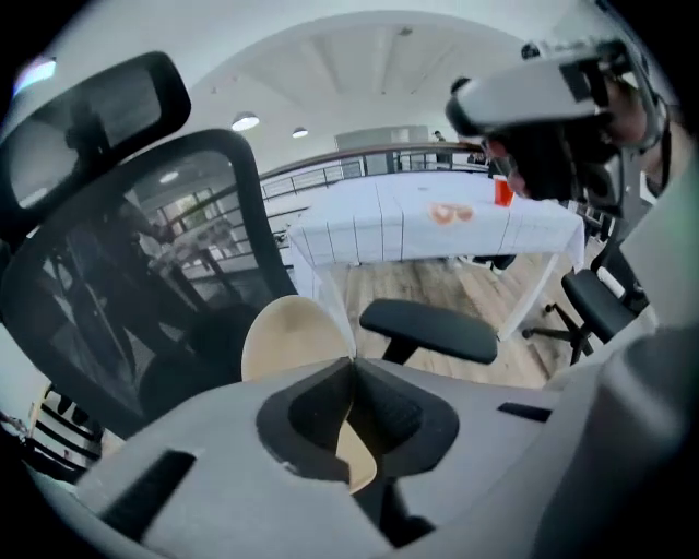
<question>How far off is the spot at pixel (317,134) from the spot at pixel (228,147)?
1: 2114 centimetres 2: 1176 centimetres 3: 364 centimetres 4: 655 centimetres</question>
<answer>4</answer>
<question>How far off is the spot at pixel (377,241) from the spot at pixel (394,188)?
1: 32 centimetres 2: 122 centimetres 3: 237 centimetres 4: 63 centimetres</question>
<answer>1</answer>
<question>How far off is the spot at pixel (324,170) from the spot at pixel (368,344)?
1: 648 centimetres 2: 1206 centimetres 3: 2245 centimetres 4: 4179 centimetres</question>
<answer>1</answer>
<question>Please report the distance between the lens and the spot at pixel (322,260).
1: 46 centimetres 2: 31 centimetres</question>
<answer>1</answer>
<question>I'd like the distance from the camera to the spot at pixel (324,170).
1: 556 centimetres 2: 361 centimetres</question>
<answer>1</answer>
